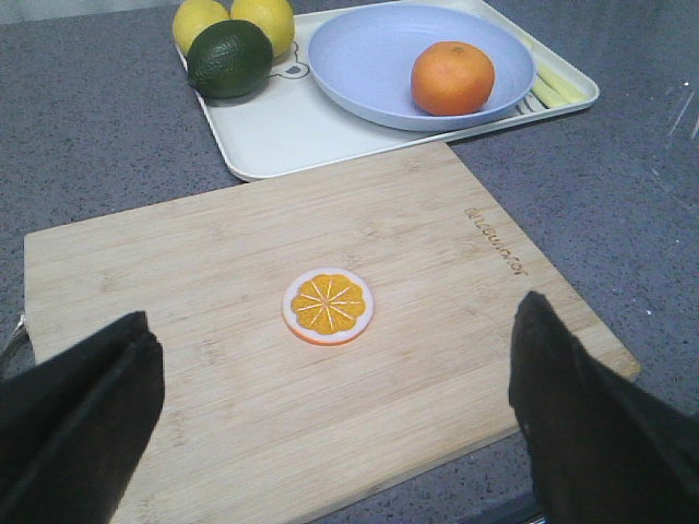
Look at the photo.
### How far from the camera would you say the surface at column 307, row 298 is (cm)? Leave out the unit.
33.6

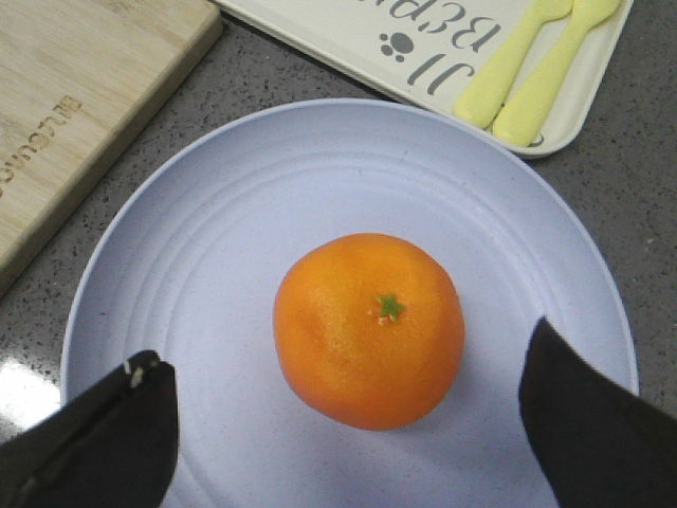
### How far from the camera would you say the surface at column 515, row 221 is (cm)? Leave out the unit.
24.8

